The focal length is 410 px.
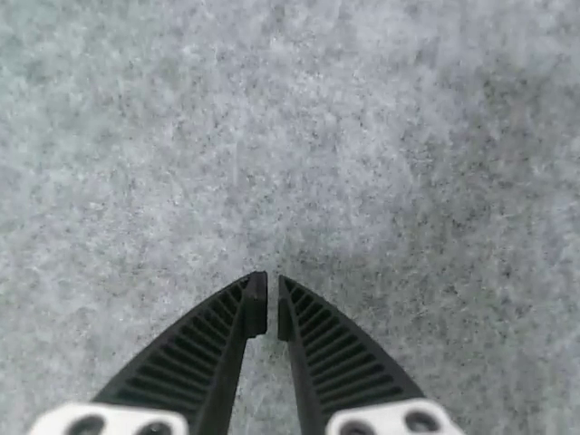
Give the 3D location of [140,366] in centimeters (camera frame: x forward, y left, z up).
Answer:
(8.8, 3.4, -3.2)

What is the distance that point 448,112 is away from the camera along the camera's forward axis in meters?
0.147

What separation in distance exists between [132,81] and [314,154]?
6.9cm

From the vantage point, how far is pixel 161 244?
0.139 m

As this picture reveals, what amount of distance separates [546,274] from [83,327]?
0.158 meters

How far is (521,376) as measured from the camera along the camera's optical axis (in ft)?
0.453

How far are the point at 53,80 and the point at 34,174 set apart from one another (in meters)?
0.034

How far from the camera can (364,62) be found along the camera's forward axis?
0.486ft

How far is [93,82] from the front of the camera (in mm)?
145

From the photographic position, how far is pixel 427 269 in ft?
0.462

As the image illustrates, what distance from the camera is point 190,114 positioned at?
5.69 inches

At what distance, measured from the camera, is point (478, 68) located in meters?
0.149

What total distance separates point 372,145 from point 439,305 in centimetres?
6.0

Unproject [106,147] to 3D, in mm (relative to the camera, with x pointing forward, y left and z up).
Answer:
(142, 67, 24)

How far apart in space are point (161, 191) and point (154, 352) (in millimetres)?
65

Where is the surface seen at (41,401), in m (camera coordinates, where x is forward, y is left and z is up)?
(0.133, 0.084, -0.060)

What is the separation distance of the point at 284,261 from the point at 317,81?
66mm

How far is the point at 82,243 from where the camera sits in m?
0.139
